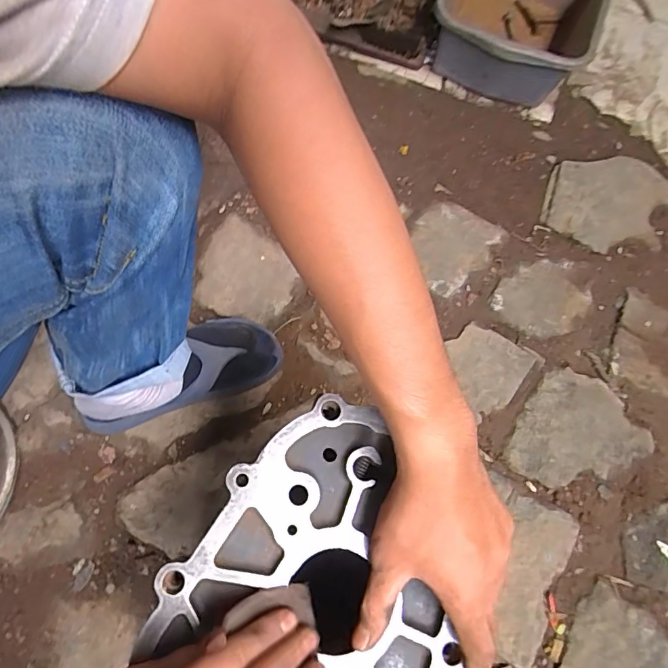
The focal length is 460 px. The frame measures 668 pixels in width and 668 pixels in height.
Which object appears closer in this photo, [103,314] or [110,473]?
[103,314]

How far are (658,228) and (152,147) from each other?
0.792 metres

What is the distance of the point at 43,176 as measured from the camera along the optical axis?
0.539ft

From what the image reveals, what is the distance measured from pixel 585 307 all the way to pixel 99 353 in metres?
0.643

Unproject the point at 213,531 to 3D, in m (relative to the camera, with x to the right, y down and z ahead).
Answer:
(-0.077, 0.125, 0.281)

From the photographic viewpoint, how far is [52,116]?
0.510 feet

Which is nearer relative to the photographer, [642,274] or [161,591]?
[161,591]

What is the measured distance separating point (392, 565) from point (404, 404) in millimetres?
104

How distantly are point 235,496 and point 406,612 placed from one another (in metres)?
0.133

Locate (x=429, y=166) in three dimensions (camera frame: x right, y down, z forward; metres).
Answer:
(0.152, -0.274, 0.767)

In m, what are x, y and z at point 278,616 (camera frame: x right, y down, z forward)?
(-0.034, 0.168, 0.268)

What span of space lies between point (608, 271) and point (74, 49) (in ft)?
2.455

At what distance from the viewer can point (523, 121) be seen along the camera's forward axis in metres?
0.830

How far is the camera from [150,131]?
18.5cm

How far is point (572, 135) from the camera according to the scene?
0.824 m

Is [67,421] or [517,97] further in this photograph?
[517,97]

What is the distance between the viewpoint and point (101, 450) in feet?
1.815

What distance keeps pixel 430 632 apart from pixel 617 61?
3.368 ft

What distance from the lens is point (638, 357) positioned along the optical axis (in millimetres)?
655

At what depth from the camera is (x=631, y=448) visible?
23.73 inches

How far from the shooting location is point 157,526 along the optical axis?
1.663 feet

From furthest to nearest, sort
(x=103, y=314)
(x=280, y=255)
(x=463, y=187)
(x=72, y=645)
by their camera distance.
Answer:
1. (x=463, y=187)
2. (x=280, y=255)
3. (x=72, y=645)
4. (x=103, y=314)

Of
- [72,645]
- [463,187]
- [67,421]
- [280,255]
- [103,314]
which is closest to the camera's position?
[103,314]
